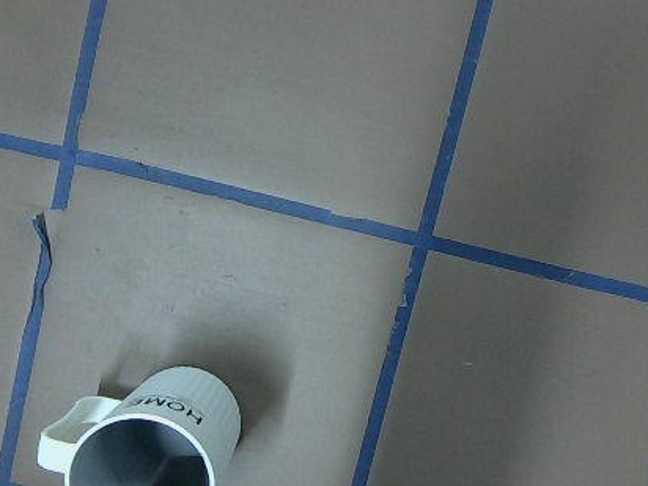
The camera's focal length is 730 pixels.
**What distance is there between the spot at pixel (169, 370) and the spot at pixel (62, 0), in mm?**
255 mm

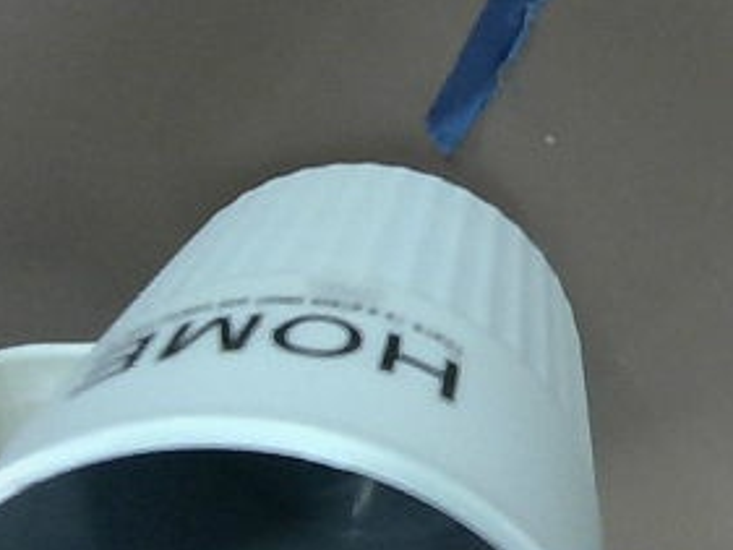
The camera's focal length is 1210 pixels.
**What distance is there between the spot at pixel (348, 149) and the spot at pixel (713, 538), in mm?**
111 mm

